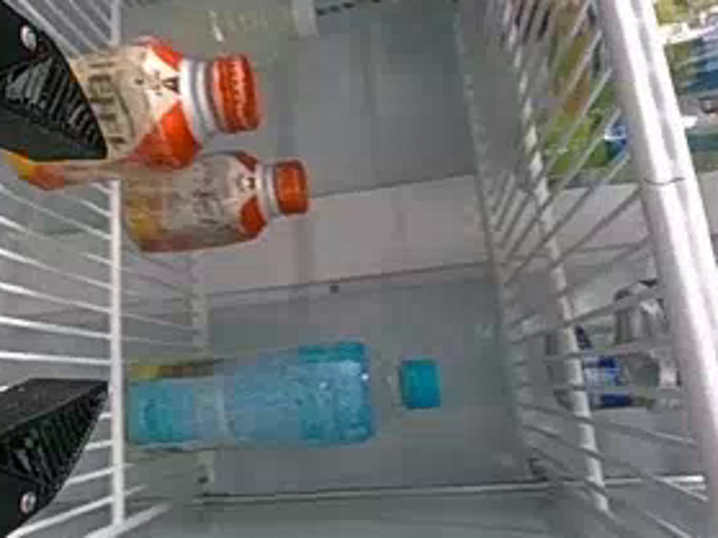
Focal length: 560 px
What's the depth to the point at <361, 135>? I need it in centimeters. Reply in plain English.
Answer:
The point at <361, 135> sits about 56.7 cm away.
Depth reading at the point at <482, 132>? I need it in centimeters. Reply in plain English.
Answer:
It's about 52.8 cm away.
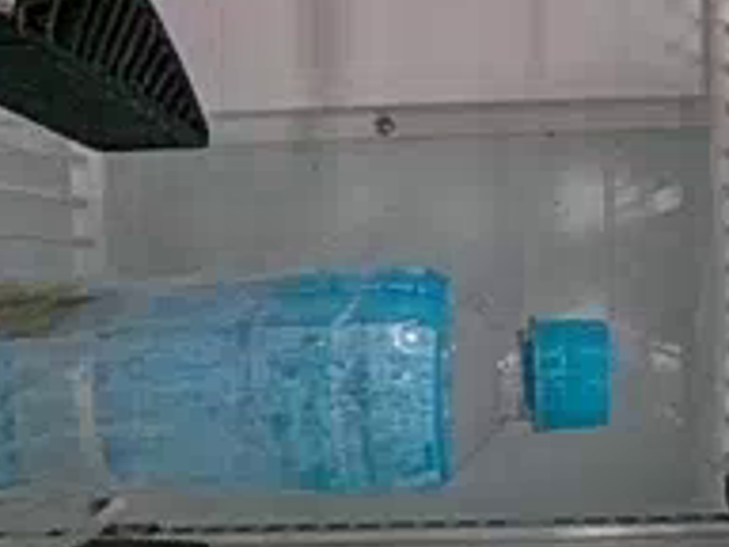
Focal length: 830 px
What's the depth to the point at <366, 5>? I need it in centimeters. Reply in plain English.
Answer:
The point at <366, 5> sits about 38.1 cm away.
Depth reading at the point at <457, 176>? I need it in centimeters. Reply in plain English.
Answer:
It's about 38.2 cm away.
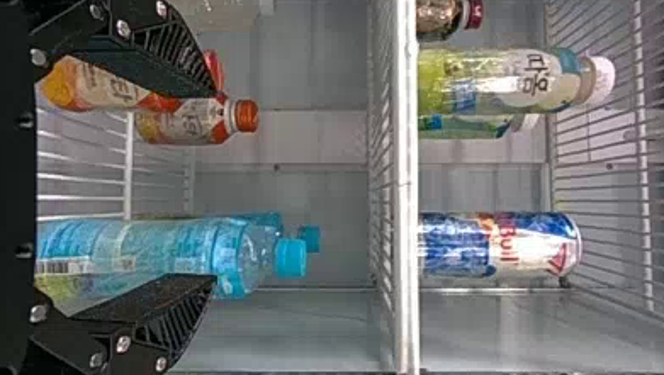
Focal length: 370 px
What's the depth to the point at <540, 33>? I need it in centimeters. Reply in plain English.
Answer:
The point at <540, 33> sits about 57.3 cm away.
Depth reading at the point at <605, 307>? I need it in centimeters. Reply in plain English.
Answer:
It's about 43.3 cm away.
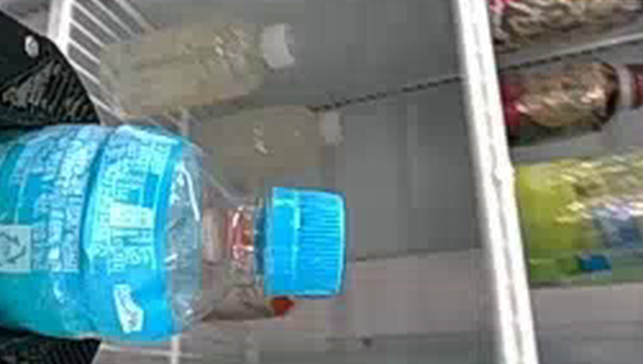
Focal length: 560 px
What's the depth to the point at <244, 221>? I need it in centimeters. Reply in plain English.
Answer:
The point at <244, 221> sits about 16.0 cm away.
Depth reading at the point at <301, 275>? I need it in centimeters. Reply in plain English.
Answer:
It's about 15.9 cm away.
